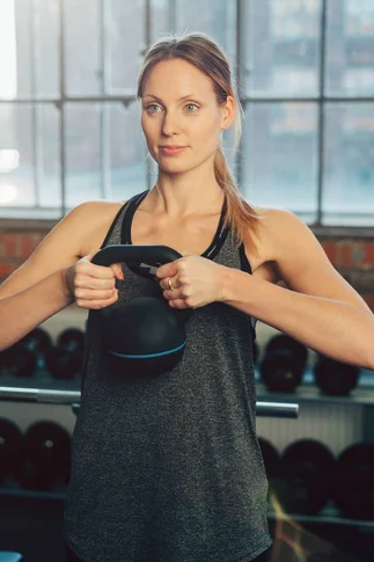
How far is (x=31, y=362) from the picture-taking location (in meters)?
2.71

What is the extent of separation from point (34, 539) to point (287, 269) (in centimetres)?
188

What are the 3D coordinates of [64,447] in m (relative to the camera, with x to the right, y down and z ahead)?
(-0.38, 0.52, 2.67)

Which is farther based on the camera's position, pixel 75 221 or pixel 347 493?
pixel 347 493

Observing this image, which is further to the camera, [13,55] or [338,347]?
[13,55]

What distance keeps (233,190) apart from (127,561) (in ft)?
1.43

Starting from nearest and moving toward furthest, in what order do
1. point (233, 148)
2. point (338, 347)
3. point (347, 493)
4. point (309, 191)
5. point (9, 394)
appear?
point (338, 347) < point (233, 148) < point (9, 394) < point (347, 493) < point (309, 191)

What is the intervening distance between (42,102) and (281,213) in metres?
2.25

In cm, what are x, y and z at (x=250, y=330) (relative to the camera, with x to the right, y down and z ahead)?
(7, 6, 98)

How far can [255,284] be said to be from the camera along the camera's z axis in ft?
2.97

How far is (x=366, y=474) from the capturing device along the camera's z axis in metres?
2.47

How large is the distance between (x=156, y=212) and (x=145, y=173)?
6.65 feet

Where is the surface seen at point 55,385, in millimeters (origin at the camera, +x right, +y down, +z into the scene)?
(-408, 322, 2645)

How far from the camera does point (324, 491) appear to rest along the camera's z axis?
251 cm

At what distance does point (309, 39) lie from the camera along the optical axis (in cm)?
286

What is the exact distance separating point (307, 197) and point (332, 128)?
0.82ft

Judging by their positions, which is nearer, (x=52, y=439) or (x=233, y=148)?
(x=233, y=148)

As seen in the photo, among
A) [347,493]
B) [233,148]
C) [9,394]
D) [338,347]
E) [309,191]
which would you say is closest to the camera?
[338,347]

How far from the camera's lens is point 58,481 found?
2.69 m

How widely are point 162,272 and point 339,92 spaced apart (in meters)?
2.16

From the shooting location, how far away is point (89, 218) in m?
1.03

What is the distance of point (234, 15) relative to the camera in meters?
2.88

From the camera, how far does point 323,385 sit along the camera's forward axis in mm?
2506
